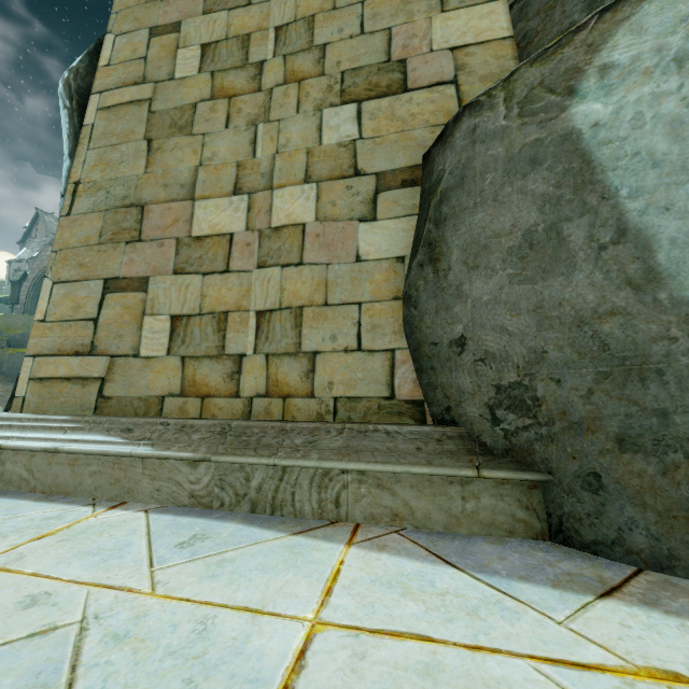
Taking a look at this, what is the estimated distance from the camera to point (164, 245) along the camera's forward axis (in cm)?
285

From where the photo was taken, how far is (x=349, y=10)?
2859 millimetres

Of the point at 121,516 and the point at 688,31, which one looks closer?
the point at 688,31

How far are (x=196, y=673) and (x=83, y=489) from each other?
1.92m

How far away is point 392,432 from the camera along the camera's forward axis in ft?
6.70

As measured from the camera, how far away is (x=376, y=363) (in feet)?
7.47

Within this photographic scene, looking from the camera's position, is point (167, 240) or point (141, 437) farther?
point (167, 240)

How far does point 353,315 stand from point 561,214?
128 cm

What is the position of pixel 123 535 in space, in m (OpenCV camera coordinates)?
(-1.11, 0.96, 1.73)

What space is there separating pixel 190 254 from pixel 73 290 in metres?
1.15

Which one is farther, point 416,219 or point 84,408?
point 84,408

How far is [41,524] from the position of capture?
6.10 feet

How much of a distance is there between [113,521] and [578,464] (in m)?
2.40

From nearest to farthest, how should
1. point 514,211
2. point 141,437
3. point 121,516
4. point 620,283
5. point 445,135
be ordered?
1. point 620,283
2. point 514,211
3. point 121,516
4. point 445,135
5. point 141,437

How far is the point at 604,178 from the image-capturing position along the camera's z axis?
150 cm

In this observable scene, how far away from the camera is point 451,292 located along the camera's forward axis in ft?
6.62

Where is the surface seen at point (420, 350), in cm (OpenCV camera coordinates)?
(48, 4, 218)

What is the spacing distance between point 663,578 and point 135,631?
6.30ft

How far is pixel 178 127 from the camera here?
3059 mm

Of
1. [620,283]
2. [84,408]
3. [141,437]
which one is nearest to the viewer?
[620,283]

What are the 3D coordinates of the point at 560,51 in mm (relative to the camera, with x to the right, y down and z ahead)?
(1101, -1496, 1757)

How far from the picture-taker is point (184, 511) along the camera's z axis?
2.04 metres

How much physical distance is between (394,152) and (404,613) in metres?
2.69
